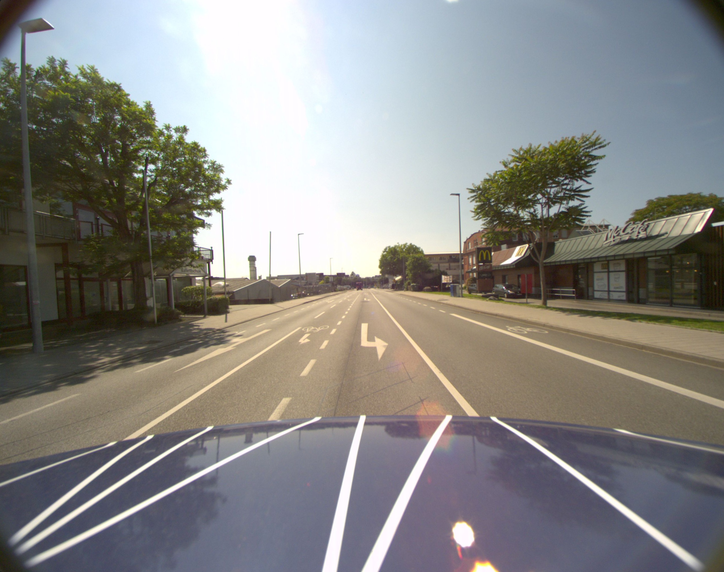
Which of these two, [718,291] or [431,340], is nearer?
[431,340]

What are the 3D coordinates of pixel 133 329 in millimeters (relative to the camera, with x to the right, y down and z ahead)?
(-10456, 1844, 11588)

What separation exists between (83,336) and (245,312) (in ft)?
27.9

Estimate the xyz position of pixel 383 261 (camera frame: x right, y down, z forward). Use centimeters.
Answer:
(494, -662, 6174)

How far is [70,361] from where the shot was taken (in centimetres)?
676

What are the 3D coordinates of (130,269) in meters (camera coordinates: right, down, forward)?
(-12.70, -1.06, 13.86)

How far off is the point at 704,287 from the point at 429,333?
17157mm

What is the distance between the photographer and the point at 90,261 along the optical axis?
11.6 m

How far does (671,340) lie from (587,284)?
18.0 metres

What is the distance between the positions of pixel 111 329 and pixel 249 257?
37.9 m

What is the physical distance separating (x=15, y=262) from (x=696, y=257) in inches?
1314

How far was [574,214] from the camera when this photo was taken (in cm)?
1247

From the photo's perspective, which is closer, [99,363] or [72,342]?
[99,363]

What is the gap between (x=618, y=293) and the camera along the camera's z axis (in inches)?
714

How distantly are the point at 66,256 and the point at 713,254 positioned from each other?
3201cm

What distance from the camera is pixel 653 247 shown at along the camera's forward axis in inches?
586

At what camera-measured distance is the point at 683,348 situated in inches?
216

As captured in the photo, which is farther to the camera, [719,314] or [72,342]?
[719,314]

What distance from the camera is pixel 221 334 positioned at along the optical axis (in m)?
10.6

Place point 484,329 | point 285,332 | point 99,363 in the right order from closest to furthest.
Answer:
point 99,363
point 484,329
point 285,332

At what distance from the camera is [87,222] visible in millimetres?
14108

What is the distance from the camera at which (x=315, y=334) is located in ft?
29.5

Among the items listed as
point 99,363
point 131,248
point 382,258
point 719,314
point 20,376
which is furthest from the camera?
point 382,258
